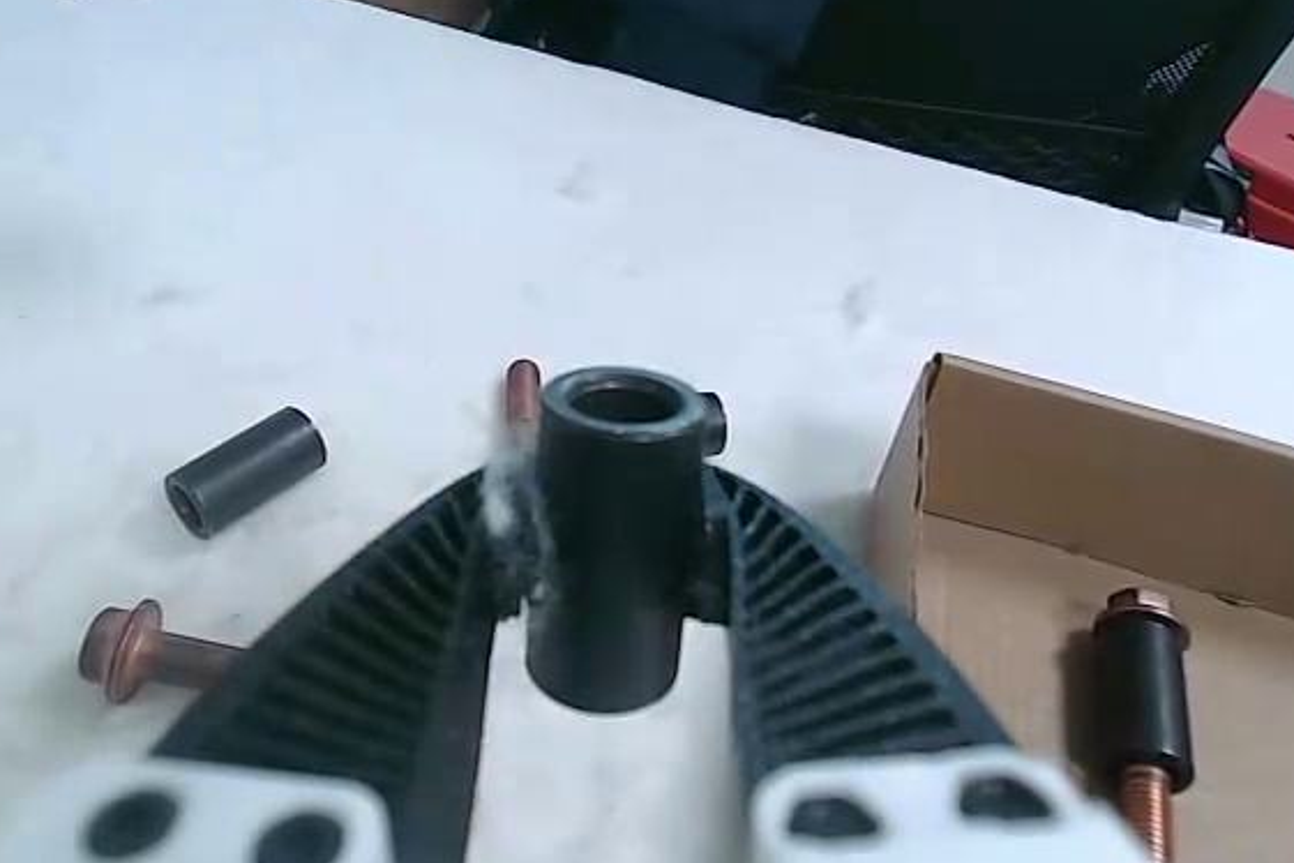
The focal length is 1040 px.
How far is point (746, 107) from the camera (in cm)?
55.8
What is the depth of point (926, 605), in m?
0.264
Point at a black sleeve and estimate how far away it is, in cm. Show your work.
Location: (614, 506)
Endpoints: (600, 711), (636, 369)
Size in the image = sqrt((636 - 600)**2 + (711 - 369)**2) = 344 px
Actual size ~ 4.1 cm
Distance = focal length * actual size / size in the image = 1040 * 4.1 / 344 = 12.4 cm
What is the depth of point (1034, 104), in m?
0.727
